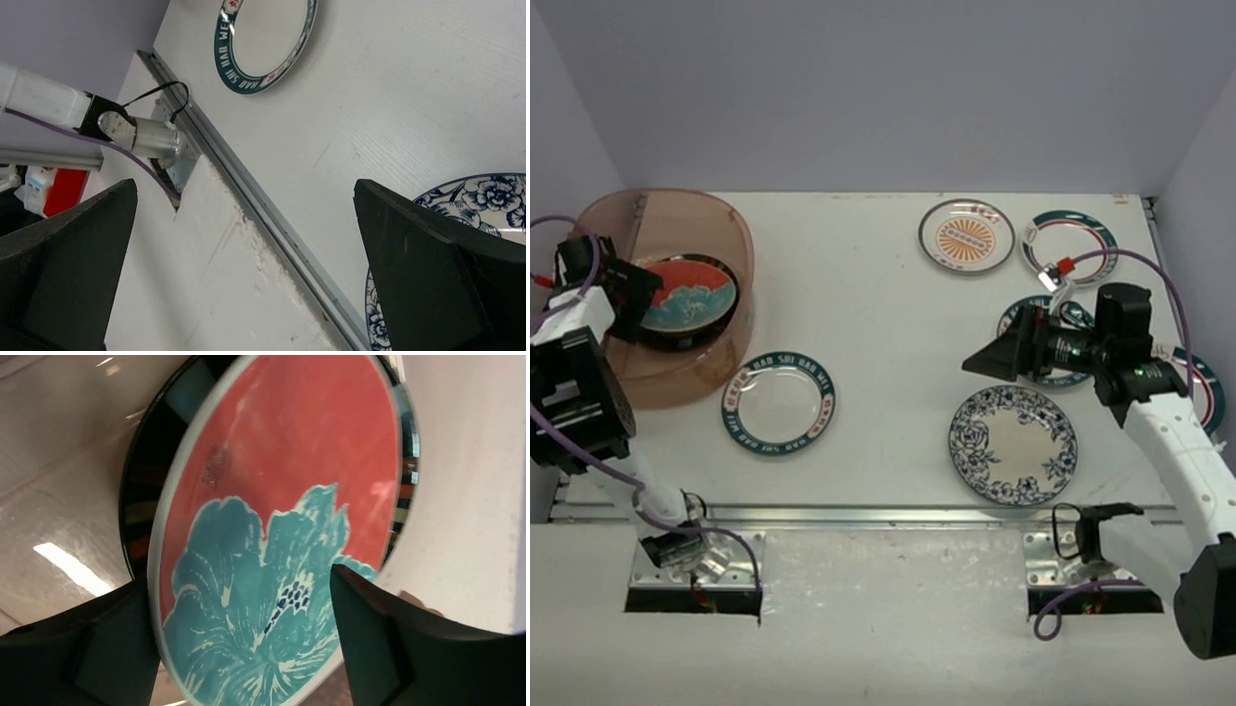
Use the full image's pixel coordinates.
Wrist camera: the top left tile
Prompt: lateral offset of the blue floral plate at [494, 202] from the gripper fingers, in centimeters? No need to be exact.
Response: right by 18

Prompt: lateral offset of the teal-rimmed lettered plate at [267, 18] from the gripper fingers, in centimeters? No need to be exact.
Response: right by 3

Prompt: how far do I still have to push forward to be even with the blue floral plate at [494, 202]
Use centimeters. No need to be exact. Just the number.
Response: 5

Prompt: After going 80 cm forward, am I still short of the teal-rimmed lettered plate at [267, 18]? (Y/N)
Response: N

